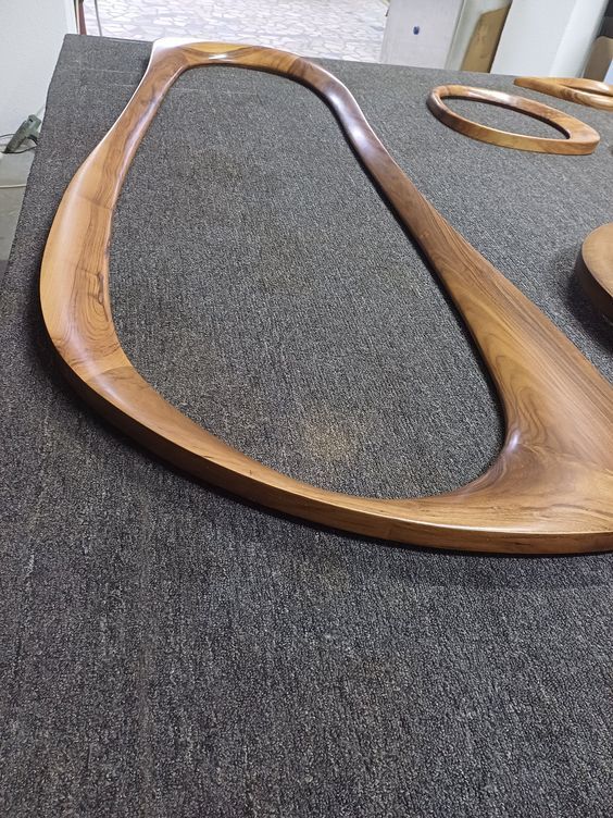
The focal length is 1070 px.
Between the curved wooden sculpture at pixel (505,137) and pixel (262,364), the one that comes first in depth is pixel (262,364).
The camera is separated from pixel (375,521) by 1.49 meters.
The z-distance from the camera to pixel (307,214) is 2.03 meters.
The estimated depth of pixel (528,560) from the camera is 1.53 meters.
